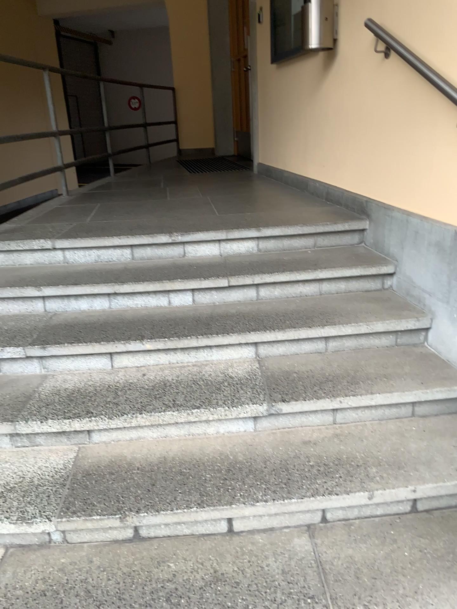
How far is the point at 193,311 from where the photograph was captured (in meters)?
2.30

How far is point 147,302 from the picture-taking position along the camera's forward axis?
237cm

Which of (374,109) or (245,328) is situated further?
(374,109)

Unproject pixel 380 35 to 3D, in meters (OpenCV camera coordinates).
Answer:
(0.72, -1.24, 2.38)

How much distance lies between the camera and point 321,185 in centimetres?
341

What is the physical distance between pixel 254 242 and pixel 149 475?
52.1 inches

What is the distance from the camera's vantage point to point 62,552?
1.62 metres

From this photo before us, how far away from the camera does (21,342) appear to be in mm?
2121

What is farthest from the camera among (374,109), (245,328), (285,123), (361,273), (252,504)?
(285,123)

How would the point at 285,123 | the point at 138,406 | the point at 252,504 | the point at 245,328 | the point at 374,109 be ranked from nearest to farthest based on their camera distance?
the point at 252,504 < the point at 138,406 < the point at 245,328 < the point at 374,109 < the point at 285,123

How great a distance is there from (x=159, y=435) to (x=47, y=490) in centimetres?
42

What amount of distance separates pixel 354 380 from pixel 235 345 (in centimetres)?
51

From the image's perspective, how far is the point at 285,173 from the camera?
4.13m

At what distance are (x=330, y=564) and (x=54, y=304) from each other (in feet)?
5.32

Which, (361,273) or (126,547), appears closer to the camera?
(126,547)

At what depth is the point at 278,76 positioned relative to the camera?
413 cm

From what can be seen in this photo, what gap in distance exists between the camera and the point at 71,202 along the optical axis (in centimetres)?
350

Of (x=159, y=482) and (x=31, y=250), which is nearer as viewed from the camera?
(x=159, y=482)

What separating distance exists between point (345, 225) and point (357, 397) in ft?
3.68

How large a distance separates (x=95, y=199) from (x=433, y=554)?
293 centimetres

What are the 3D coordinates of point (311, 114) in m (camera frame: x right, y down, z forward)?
(0.57, -1.23, 3.39)

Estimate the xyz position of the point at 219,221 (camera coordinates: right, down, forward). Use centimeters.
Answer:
(-5, -41, 273)

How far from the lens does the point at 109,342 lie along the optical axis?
2098mm
